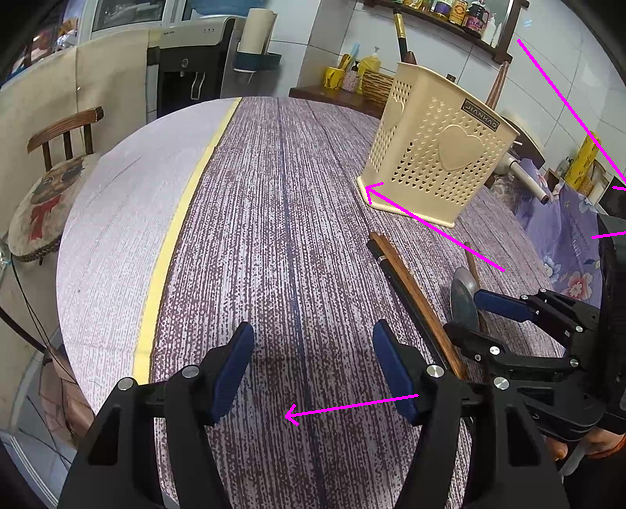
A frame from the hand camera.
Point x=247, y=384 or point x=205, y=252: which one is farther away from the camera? point x=205, y=252
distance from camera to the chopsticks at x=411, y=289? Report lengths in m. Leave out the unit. 0.172
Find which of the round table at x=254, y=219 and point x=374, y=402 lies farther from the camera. round table at x=254, y=219
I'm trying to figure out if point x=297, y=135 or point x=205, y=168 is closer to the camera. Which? point x=205, y=168
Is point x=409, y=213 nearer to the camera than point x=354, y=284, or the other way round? point x=354, y=284
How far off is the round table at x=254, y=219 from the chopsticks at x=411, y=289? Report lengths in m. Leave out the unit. 0.136
